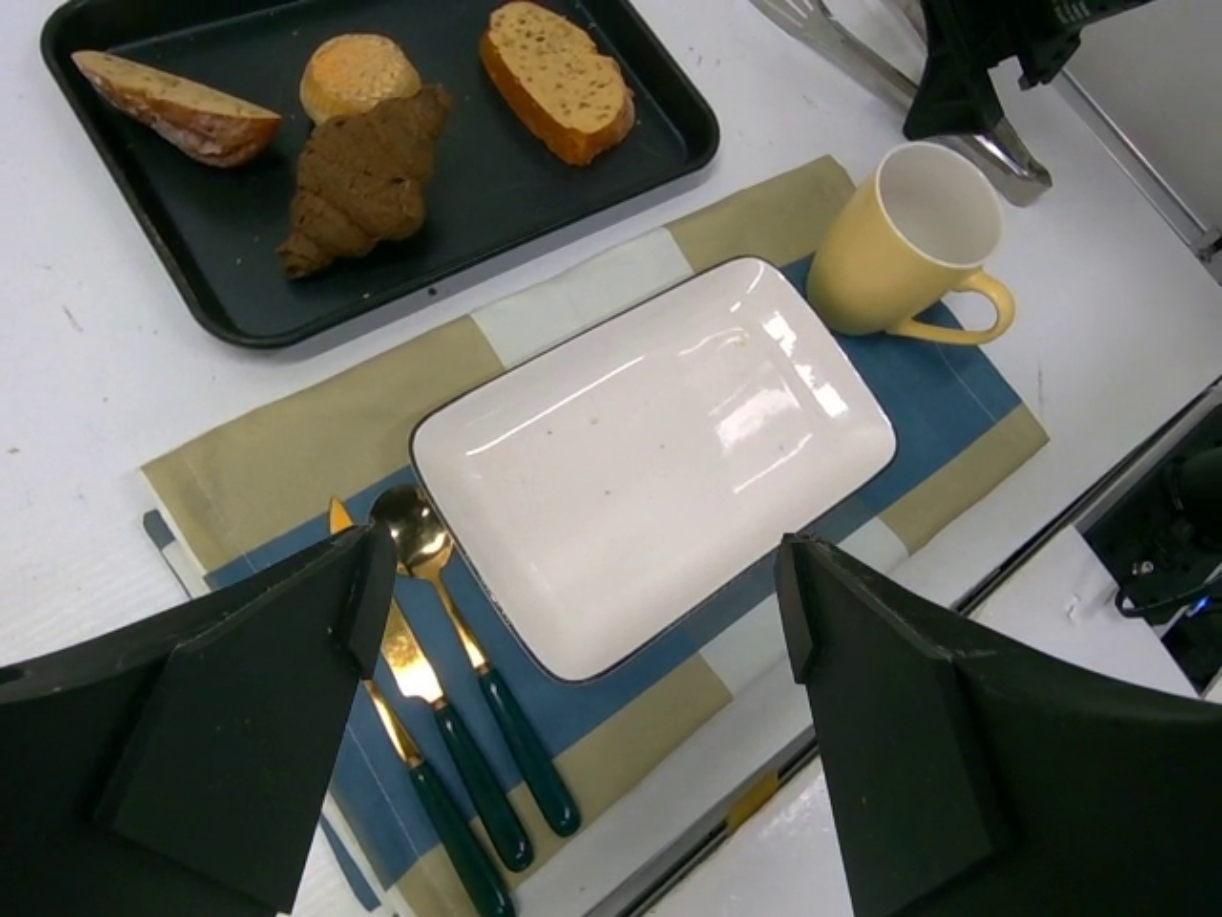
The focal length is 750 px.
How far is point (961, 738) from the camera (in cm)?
7.6
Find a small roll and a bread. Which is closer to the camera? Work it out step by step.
Small roll: pixel (354, 71), depth ≈ 41.6 cm
Bread: pixel (566, 90), depth ≈ 46.8 cm
Compare the depths: 41.6 < 46.8
Answer: small roll
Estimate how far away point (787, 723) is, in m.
0.40
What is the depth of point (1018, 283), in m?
0.54
